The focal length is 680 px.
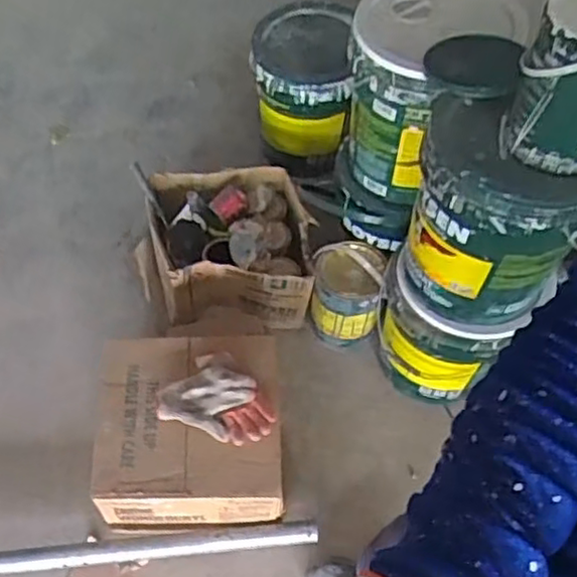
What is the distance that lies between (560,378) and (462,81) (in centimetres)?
90.7

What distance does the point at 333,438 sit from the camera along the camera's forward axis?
1.586 meters

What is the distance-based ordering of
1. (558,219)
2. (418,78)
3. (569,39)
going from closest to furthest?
1. (569,39)
2. (558,219)
3. (418,78)

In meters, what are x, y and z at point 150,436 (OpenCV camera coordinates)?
(-0.270, 0.289, 1.283)

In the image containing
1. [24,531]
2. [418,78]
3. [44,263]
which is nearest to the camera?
[418,78]

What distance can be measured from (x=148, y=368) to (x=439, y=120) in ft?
2.365

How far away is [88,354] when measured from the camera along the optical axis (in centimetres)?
165.5

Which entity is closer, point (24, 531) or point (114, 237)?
point (24, 531)

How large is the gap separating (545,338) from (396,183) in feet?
3.633

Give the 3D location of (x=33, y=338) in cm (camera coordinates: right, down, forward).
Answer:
(-65.1, 12.7, 168.1)

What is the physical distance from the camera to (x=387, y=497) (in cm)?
144.2

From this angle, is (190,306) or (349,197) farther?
(190,306)

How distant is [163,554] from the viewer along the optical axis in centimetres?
133.5

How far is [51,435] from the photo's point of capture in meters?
1.560

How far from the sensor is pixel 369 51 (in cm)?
129.5

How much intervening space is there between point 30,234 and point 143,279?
1.290 feet

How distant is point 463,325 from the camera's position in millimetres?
1317

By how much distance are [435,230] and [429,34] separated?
0.402 metres

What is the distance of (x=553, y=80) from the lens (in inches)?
38.84

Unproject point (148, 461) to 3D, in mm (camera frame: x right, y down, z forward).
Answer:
(-272, 336, 1269)

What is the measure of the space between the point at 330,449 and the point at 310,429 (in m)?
0.070

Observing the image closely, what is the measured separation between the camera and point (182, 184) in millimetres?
1742
